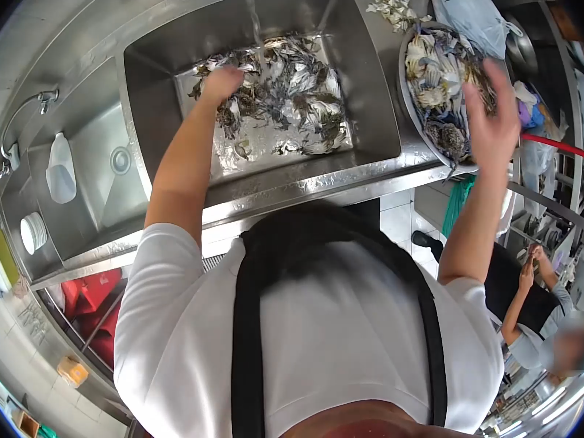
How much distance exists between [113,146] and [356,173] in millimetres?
898

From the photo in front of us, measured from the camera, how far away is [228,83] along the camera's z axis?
1.350 ft

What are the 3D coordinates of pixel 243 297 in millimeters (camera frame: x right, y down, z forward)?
(-43, 70, 189)

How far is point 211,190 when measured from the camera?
854mm

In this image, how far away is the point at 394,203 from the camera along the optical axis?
142.9 centimetres

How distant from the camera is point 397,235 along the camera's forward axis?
61.79 inches

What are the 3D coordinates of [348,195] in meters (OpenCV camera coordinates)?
(0.127, -0.052, 0.492)

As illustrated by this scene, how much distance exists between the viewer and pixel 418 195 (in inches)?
54.19

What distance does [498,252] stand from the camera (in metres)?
0.734

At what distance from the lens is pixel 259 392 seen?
0.404ft

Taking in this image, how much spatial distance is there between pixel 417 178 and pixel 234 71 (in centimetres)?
50.6

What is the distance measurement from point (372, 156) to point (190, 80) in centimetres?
76.5

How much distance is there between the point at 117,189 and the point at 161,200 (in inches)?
27.25

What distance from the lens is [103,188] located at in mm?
689

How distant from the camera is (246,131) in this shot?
773 millimetres

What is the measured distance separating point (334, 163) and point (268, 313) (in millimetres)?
722

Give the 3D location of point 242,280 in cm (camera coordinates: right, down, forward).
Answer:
(-4.8, 6.0, 21.1)
